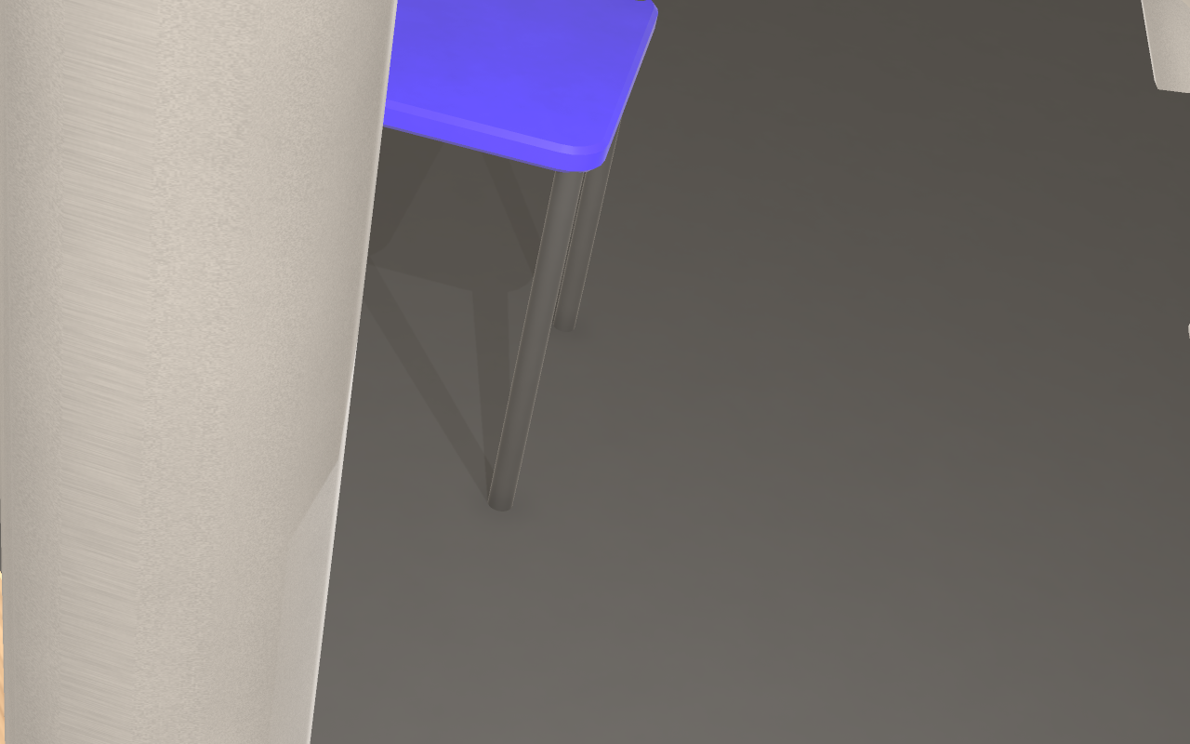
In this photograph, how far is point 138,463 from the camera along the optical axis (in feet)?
1.19

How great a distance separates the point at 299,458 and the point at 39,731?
10.0 cm

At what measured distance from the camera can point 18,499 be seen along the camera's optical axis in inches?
15.19

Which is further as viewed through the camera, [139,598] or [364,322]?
[364,322]

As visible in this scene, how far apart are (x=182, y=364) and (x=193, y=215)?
33 millimetres

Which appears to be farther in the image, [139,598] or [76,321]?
[139,598]

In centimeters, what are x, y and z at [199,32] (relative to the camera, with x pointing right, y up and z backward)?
(-6.7, 5.7, -31.1)

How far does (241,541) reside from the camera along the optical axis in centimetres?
38.2

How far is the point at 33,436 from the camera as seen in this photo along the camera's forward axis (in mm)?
372

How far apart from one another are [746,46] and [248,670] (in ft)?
9.36

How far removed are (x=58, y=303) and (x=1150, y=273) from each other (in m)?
2.61

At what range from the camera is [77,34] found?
0.31 meters

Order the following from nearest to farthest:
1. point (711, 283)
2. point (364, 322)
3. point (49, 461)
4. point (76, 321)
point (76, 321)
point (49, 461)
point (364, 322)
point (711, 283)

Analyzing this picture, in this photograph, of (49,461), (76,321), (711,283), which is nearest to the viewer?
(76,321)

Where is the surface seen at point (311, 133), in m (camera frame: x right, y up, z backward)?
(-0.051, 0.043, -0.333)

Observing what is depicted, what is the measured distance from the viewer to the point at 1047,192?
9.632 ft

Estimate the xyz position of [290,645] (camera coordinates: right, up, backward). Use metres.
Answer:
(-0.069, -0.062, -0.415)

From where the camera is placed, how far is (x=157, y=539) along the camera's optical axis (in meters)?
0.38

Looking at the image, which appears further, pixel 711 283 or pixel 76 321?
pixel 711 283

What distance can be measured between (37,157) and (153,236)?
0.03 metres

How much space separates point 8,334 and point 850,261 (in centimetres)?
232.6

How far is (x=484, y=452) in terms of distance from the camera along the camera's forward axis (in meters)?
2.12

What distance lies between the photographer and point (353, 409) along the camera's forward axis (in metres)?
2.13
